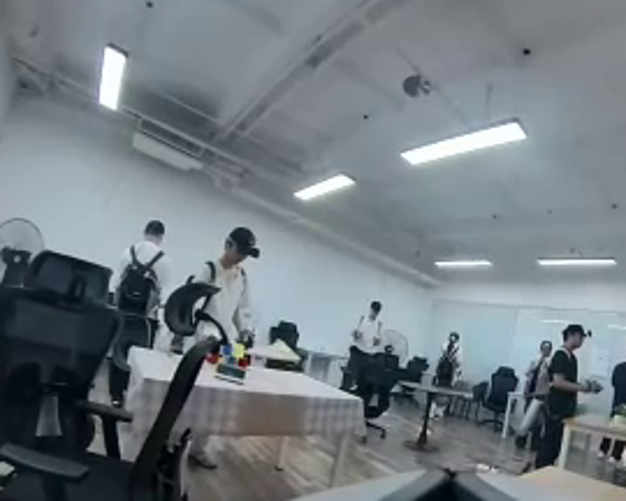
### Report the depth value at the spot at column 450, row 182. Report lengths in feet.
16.1 ft

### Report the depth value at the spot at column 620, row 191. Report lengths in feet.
11.0 ft

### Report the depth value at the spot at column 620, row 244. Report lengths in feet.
14.1 ft

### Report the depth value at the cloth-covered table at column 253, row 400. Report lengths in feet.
5.6 ft

